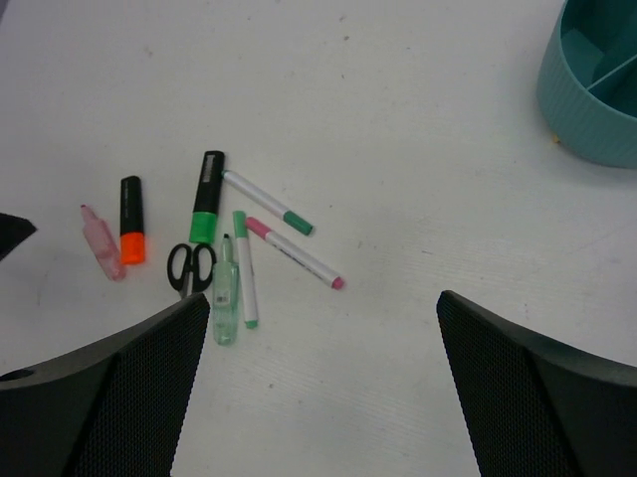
(1) Turning the image 90 degrees clockwise, in which half would the black-handled scissors land, bottom or top?
Solution: top
(2) The black-handled scissors would end up on which side, right or left, if the picture were turned through 360°?
Solution: left
